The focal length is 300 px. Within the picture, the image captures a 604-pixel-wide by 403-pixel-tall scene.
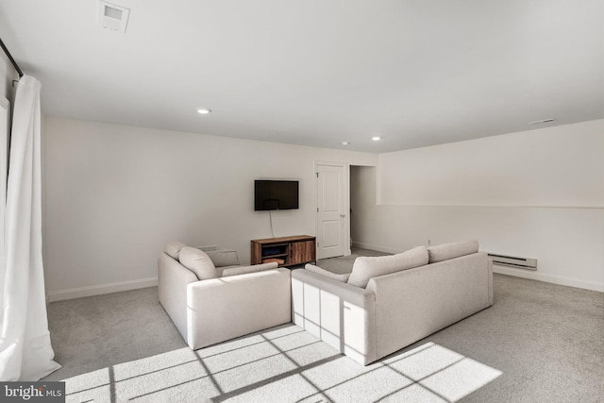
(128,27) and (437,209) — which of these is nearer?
(128,27)

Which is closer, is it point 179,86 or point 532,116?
point 179,86

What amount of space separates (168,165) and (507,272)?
569 cm

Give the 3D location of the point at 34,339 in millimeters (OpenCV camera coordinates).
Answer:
(-2016, 1038, 2293)

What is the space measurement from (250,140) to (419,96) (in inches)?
120

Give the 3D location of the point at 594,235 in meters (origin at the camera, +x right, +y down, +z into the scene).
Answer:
(4.03, 0.47, 4.20)

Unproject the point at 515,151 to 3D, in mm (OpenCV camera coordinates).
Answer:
(3510, -821, 4996)

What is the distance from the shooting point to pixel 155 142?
449 cm

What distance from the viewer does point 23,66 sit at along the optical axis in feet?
7.88

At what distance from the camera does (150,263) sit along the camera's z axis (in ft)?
14.7

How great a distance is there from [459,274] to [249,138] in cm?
374

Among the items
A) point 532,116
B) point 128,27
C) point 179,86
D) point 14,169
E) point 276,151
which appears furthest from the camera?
point 276,151

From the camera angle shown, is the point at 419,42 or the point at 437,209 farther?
the point at 437,209

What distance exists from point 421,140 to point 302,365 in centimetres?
453

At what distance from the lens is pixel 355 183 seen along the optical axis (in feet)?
25.7

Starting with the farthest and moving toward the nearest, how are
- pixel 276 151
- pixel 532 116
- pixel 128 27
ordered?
pixel 276 151
pixel 532 116
pixel 128 27

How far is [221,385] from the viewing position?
6.91ft

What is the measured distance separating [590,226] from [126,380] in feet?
18.8

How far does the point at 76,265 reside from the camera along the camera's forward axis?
13.1 feet

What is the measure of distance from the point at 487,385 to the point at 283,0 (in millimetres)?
2732

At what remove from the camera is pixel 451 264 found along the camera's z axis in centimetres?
305

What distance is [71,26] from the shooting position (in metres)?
1.86

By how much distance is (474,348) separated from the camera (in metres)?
2.59
